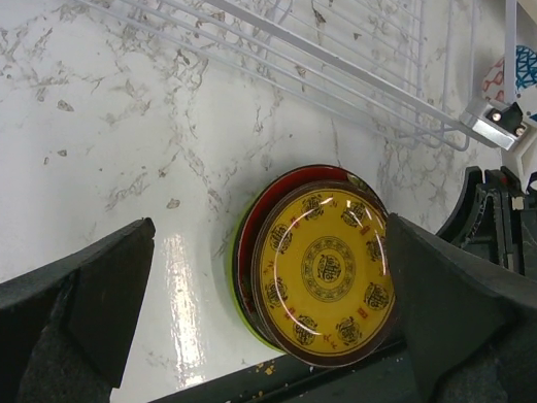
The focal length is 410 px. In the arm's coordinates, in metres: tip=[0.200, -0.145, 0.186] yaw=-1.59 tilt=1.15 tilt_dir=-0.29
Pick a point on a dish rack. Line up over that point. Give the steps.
Dish rack: pixel (315, 11)
Spot straight below the gripper: (150, 243)
Error right in the image ≈ 0.152 m
Error up in the image ≈ 0.237 m
Image right, in the arm's axes = (cos(yaw), sin(yaw)) = (cos(-1.59), sin(-1.59)) = (-0.019, -1.000)
Image up, in the arm's axes = (-sin(yaw), cos(yaw)) = (1.000, -0.019)
Move = error right × image right + error up × image up = 0.152 × (-0.019, -1.000) + 0.237 × (1.000, -0.019) = (0.234, -0.157) m
Target = tip + move = (0.200, -0.145) + (0.234, -0.157) = (0.434, -0.302) m
Distance to move = √(0.234² + (-0.157)²) = 0.282 m
Lined up to begin with (within 0.02 m)? 0.282 ≥ 0.02, so no
